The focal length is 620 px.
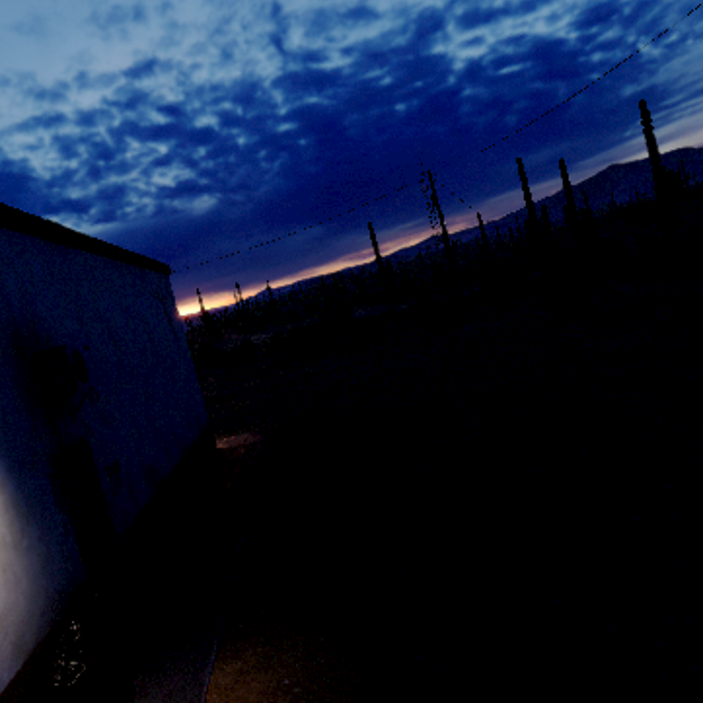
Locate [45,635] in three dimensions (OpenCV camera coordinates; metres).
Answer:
(-2.79, 2.58, 5.33)

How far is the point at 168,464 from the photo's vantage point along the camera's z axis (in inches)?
434

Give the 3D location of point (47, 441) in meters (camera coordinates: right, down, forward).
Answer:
(-3.31, 0.97, 6.39)

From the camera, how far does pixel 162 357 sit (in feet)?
42.0

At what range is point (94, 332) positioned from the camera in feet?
29.1

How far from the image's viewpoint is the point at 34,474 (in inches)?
232

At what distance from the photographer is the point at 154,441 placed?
10542mm

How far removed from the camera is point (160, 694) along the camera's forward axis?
544 cm

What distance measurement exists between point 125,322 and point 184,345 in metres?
4.86

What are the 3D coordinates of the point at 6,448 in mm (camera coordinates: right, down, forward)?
(-3250, 915, 5497)

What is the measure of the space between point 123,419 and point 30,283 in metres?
2.85

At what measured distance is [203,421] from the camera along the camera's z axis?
1542cm

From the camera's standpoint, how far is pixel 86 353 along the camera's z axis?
7.11m

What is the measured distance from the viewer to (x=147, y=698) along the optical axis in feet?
17.8
